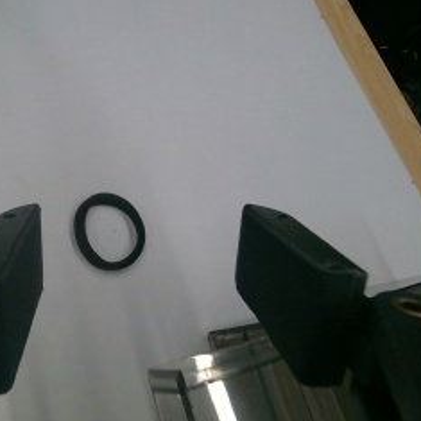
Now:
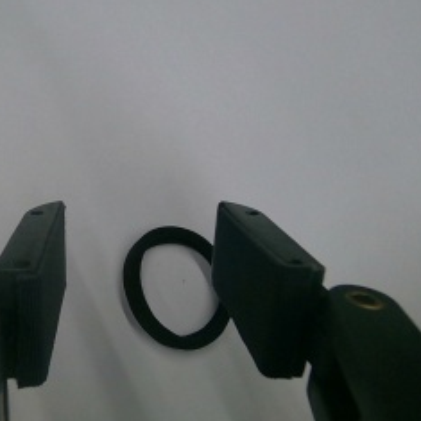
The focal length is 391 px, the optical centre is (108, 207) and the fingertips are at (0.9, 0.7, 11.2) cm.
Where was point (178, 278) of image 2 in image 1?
[110, 228]
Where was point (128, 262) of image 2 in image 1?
[78, 215]
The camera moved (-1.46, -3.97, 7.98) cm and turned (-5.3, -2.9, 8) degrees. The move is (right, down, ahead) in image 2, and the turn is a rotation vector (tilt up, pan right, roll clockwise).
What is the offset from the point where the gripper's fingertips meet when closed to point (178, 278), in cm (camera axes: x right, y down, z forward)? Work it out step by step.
In image 1: (110, 228)
Lens distortion: small
Corrected for the turn = (110, 228) rotated by (5.3, 2.9, -8) degrees = (130, 190)
Disparity in y = 190 - 278 = -88 px
Pixels from centre = 190 - 207 = -17 px
Depth = (focal length * move down - pixels from centre * move ahead) / disparity = (391 * (-3.97) - (-17) * 7.98) / (-88) = (-1552.27 - (-135.66)) / (-88) = -1416.61 / (-88) = 16.1 cm
Right of the camera = (x - centre x) * depth / focal length = (178 - 108) * 16.1 / 391 = 2.9 cm
Down from the camera = (y - centre y) * depth / focal length = (278 - 207) * 16.1 / 391 = 2.9 cm
From the fingertips = (right, down, depth) - fingertips = (2.9, 2.9, 16.1) - (0.9, 0.7, 11.2) = (2.0, 2.2, 4.9) cm
Between the fingers? no
